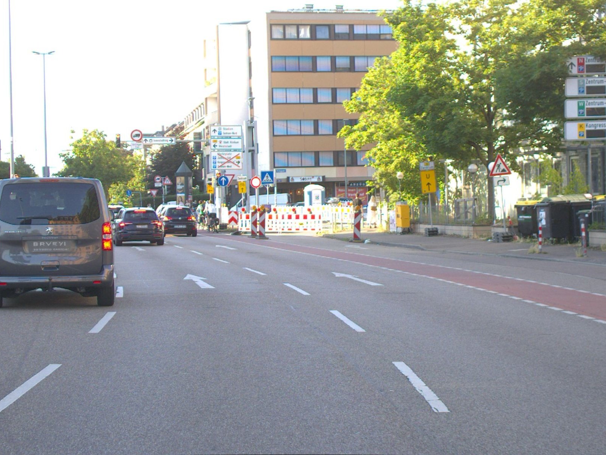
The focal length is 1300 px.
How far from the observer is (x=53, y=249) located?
17.8 meters

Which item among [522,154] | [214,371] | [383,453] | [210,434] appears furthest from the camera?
[522,154]

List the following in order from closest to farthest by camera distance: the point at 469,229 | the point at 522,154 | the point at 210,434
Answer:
the point at 210,434
the point at 469,229
the point at 522,154

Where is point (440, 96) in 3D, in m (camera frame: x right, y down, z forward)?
(5.12, -4.82, 48.33)

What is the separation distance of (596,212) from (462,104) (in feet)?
35.8

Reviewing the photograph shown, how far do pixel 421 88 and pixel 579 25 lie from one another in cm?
1182

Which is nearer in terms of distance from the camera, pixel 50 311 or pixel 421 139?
pixel 50 311

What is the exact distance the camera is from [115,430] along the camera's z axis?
8672mm

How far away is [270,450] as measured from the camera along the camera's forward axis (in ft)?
26.1

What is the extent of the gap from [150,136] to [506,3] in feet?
106

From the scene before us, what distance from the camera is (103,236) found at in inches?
709

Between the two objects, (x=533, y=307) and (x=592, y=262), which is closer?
(x=533, y=307)

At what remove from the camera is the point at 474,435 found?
27.9ft

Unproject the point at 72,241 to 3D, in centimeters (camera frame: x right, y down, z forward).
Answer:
(-319, 19, 1791)

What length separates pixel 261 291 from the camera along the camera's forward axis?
871 inches

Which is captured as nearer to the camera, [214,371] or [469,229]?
[214,371]

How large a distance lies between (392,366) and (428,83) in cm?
3808

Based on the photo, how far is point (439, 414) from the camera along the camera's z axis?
360 inches

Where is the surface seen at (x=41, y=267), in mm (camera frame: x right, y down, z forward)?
(-3606, 549, 17833)

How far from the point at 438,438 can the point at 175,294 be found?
526 inches

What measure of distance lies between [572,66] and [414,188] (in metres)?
29.2

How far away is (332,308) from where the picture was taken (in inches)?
728

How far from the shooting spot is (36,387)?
10.6 metres
